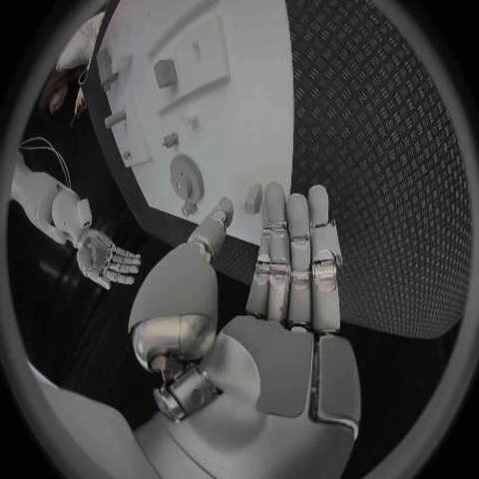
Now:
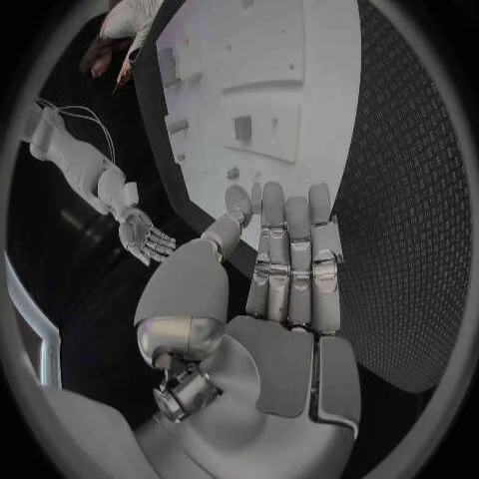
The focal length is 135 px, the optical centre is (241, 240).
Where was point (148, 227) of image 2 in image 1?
[108, 248]
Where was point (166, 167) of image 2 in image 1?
[123, 180]
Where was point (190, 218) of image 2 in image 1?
[155, 228]
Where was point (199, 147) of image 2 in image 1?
[138, 133]
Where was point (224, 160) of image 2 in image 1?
[162, 133]
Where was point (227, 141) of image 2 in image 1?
[158, 106]
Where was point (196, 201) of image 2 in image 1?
[153, 203]
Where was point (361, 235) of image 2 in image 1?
[344, 137]
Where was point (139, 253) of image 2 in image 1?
[98, 278]
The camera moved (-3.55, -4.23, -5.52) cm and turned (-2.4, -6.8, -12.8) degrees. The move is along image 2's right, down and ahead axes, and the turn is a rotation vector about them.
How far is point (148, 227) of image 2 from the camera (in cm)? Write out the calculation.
Match in image 1: (108, 248)
Lens distortion: too large to triangulate
Depth: about 36.2 cm
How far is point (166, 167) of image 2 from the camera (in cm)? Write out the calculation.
Match in image 1: (123, 180)
Lens distortion: too large to triangulate
Depth: about 43.7 cm
